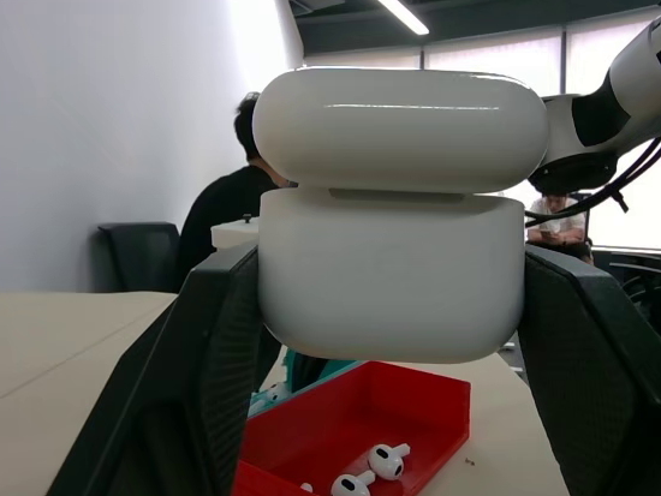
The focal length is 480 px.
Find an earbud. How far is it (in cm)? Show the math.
Location: (385, 460)
Edge pixels: (368, 461), (403, 461)
Size in the image = 403 - 368 = 35 px
True size ≈ 1.9 cm
Distance = focal length × true size / size in the image = 480 × 1.9 / 35 = 26.1 cm
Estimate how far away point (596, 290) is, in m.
0.073
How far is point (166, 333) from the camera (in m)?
0.065
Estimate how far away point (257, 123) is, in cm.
8.2
